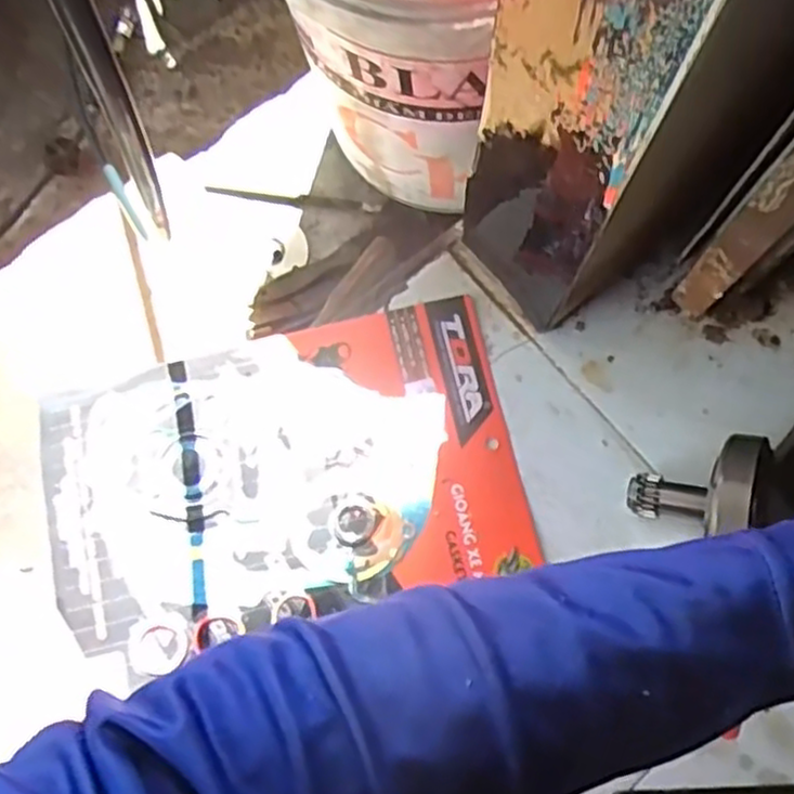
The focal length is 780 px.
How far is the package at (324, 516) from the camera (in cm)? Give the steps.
Edge pixels: (50, 558), (506, 421)
Real size ≈ 36.8 cm
Apparent size = √((506 - 50)² + (558 - 421)²) = 476 px
Depth = focal length × real size / apparent size = 780 × 36.8 / 476 = 60.3 cm
